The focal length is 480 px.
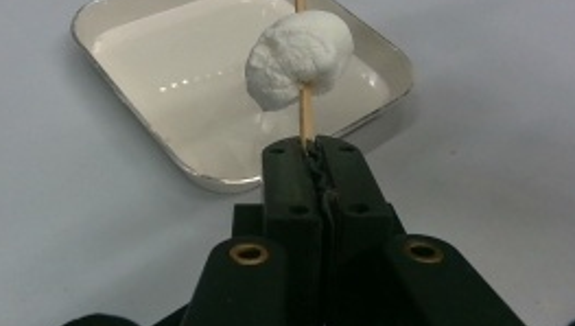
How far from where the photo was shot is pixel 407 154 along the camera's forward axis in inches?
10.05

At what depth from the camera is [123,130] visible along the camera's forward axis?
0.763ft

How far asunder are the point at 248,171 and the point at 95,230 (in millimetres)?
74

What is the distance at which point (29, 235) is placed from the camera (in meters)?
0.190

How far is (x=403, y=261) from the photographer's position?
7.0 cm

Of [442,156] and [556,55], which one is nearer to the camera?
[442,156]

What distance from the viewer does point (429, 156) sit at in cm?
25.6

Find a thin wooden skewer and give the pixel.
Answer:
(302, 112)

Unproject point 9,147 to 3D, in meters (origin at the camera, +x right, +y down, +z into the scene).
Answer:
(-0.130, -0.007, 0.215)

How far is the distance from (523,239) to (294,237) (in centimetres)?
19.3

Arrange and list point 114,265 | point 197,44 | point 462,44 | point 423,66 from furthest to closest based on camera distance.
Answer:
point 462,44 → point 423,66 → point 197,44 → point 114,265

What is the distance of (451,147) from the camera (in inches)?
10.36

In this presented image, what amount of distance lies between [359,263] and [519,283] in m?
0.171

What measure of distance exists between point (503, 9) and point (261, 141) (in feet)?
0.785

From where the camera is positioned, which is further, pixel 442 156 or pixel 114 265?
pixel 442 156

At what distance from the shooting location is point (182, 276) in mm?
191

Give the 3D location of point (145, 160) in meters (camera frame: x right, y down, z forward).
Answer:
(-0.068, -0.001, 0.224)

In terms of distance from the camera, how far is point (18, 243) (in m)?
0.187

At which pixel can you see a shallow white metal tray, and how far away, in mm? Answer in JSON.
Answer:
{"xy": [173, 53], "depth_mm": 271}
